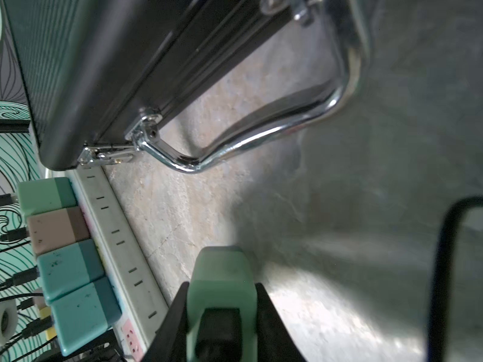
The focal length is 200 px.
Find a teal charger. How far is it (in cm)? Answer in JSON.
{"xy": [70, 267], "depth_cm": 19.3}
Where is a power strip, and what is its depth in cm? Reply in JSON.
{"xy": [142, 304], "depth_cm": 18.3}
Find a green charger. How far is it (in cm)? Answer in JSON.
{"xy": [44, 195], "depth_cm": 22.0}
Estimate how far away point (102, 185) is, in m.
0.235
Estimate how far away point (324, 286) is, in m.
0.094
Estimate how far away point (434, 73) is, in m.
0.062
